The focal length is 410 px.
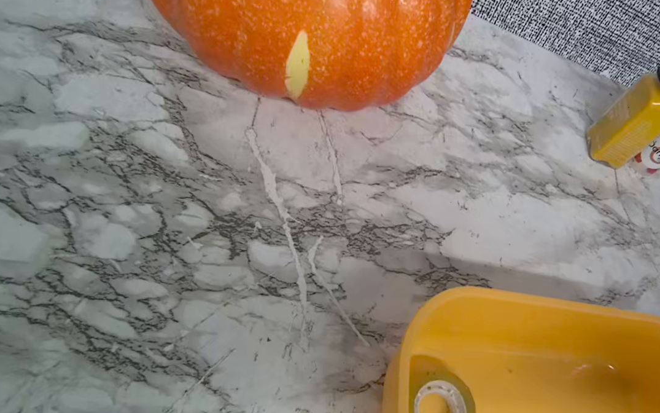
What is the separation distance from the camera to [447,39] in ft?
0.928

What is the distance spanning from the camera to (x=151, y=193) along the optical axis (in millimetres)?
273

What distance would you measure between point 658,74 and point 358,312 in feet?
1.068

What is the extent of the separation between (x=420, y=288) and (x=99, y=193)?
19.8 centimetres

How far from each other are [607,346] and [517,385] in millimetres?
77

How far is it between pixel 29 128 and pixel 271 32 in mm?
145

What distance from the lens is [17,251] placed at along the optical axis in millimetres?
243

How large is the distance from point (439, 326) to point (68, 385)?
189 millimetres

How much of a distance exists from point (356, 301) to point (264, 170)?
4.08 inches

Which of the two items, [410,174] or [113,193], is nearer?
[113,193]

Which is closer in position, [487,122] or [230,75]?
[230,75]

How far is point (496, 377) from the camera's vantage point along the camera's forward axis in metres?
0.252

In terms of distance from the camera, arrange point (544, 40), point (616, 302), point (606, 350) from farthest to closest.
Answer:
point (544, 40) > point (616, 302) > point (606, 350)

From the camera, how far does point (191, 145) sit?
0.966 ft

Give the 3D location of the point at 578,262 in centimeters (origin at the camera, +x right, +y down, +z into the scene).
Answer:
(21.7, 4.4, 32.2)

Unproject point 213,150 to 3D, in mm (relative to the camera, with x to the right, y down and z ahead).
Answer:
(-72, -32, 297)

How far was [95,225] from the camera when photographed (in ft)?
0.845

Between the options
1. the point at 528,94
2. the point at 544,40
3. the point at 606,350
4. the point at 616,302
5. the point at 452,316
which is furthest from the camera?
the point at 544,40

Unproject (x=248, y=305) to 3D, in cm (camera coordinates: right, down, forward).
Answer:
(-4.5, 5.6, 25.1)

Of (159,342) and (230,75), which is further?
(230,75)

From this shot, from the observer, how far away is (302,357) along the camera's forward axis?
0.242 m

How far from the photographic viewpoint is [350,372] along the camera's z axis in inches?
9.53

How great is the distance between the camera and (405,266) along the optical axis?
0.285 m
